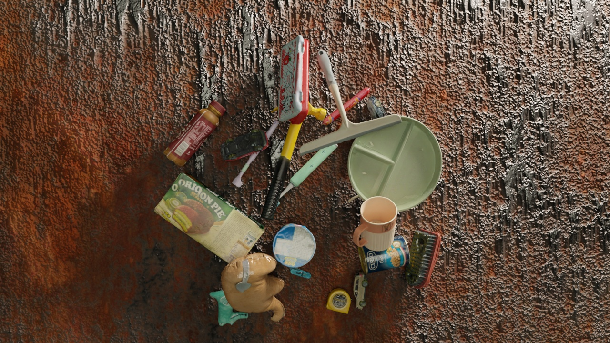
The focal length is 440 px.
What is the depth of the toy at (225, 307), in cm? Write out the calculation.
Edge pixels: (221, 290), (232, 324)
True span ≈ 8.9 cm
Span in the image = √((232 - 221)² + (324 - 290)²) = 36 px
Distance from the camera = focal length · true span / span in the image = 440 · 8.9 / 36 = 108.8 cm
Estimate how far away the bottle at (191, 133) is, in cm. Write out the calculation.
Edge pixels: (220, 104), (171, 160)
True span ≈ 17.8 cm
Span in the image = √((220 - 171)² + (160 - 104)²) = 74 px
Distance from the camera = focal length · true span / span in the image = 440 · 17.8 / 74 = 105.8 cm
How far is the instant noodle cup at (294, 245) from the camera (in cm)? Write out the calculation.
Edge pixels: (294, 223), (294, 267)
True span ≈ 10.4 cm
Span in the image = 267 - 223 = 44 px
Distance from the camera = focal length · true span / span in the image = 440 · 10.4 / 44 = 104.0 cm
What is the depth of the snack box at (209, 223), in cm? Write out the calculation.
Edge pixels: (166, 191), (251, 249)
True span ≈ 24.4 cm
Span in the image = √((251 - 166)² + (249 - 191)²) = 103 px
Distance from the camera = focal length · true span / span in the image = 440 · 24.4 / 103 = 104.2 cm
